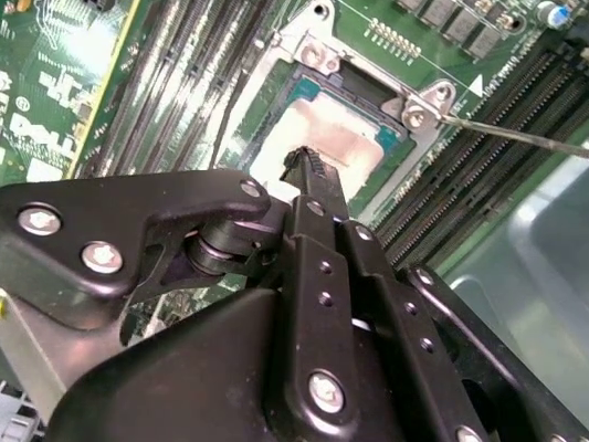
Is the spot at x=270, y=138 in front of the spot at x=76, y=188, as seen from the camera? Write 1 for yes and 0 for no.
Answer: 0
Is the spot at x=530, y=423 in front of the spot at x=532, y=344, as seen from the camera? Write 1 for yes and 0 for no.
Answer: 1
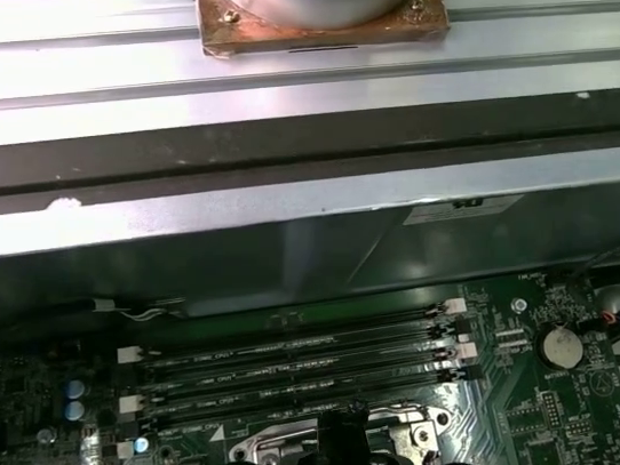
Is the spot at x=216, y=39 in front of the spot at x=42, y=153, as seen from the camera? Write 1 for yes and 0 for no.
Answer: 0
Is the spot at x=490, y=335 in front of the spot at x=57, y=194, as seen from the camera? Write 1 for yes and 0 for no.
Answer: 0
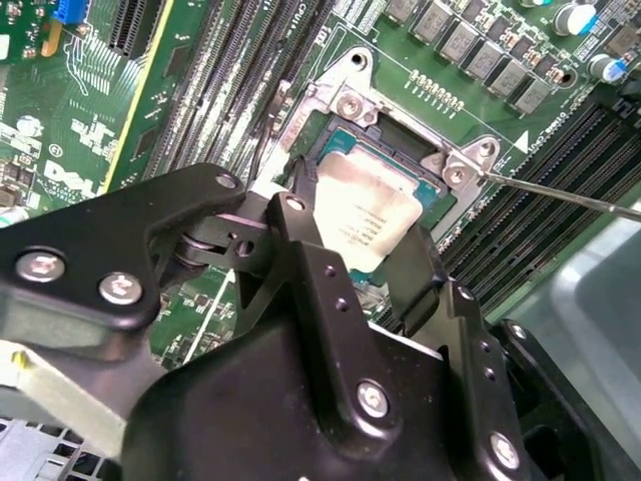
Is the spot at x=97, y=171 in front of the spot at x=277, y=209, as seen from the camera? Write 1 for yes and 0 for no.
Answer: 0
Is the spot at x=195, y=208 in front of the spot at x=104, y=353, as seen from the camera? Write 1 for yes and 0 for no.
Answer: 0
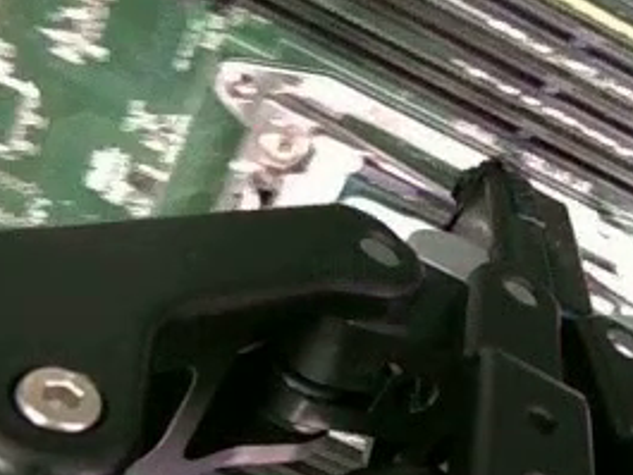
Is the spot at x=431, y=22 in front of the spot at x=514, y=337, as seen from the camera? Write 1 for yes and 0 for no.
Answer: 0
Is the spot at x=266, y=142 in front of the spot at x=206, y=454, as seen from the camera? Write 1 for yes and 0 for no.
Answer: 0
